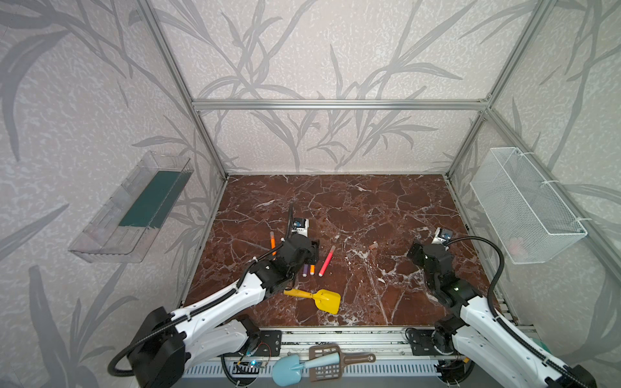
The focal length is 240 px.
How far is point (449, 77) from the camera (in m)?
0.911
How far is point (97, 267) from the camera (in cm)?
59.7
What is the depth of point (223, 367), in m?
0.707
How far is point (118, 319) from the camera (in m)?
0.658
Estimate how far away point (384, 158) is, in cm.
122.1
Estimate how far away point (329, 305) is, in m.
0.824
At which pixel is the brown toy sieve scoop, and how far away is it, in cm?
(335, 371), 71.1 cm
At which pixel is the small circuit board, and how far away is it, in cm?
(252, 363), 72.0 cm
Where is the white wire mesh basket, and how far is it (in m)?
(534, 221), 0.634 m
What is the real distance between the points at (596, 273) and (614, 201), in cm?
18.9
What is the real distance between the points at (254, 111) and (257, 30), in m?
0.303
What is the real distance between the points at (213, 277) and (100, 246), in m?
0.373
